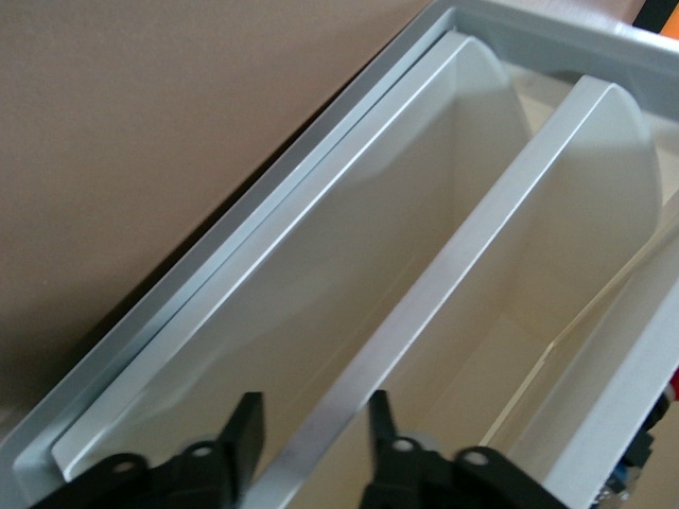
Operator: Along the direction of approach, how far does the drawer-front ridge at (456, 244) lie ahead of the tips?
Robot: 0.4 inches
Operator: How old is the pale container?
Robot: Can't tell from the photo.
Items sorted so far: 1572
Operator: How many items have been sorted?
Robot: So far, 1572 items have been sorted.
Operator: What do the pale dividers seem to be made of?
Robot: They seem to be made of smooth, hard plastic.
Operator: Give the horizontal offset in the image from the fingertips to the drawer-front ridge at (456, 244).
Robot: 2.2 inches right
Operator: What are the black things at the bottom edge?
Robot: They look like the black fingers of a gripper.
